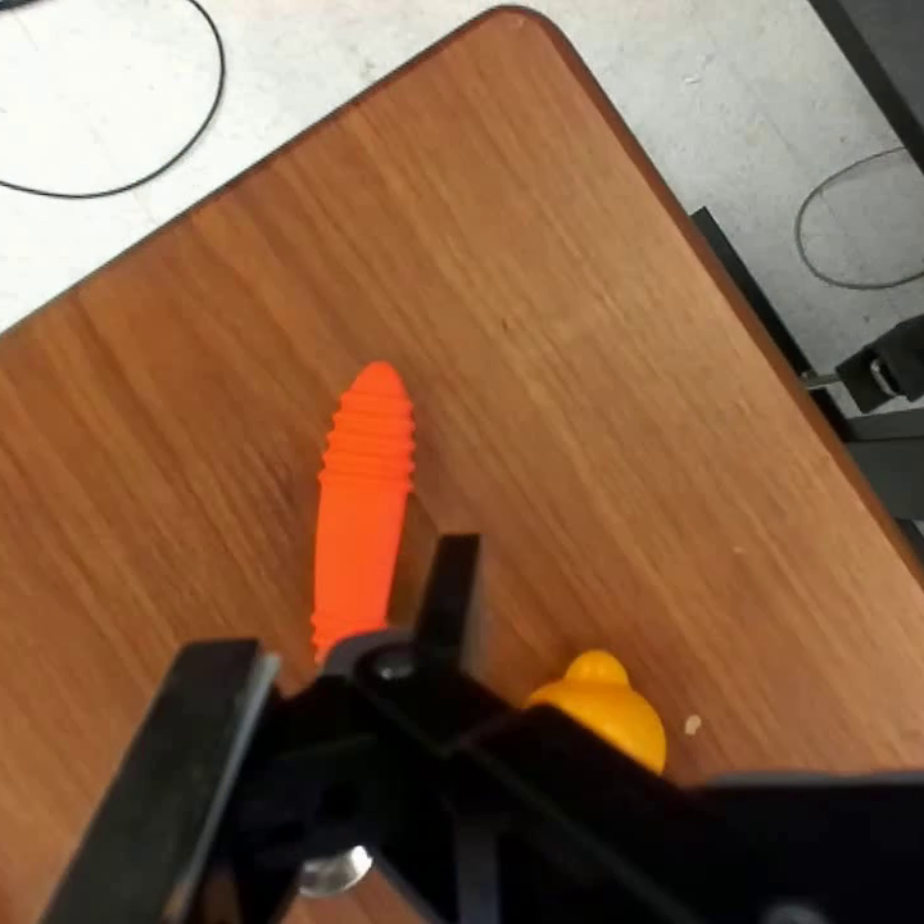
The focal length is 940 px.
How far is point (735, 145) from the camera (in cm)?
115.9
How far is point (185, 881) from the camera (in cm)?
8.0
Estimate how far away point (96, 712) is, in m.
0.254
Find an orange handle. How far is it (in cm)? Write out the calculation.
Location: (362, 476)
Endpoints: (318, 507), (403, 514)
Apparent size = sqrt((403 - 318)**2 + (514 - 507)**2) = 85 px
Physical size ~ 2.1 cm
Distance = focal length * physical size / apparent size = 940 * 2.1 / 85 = 23.2 cm
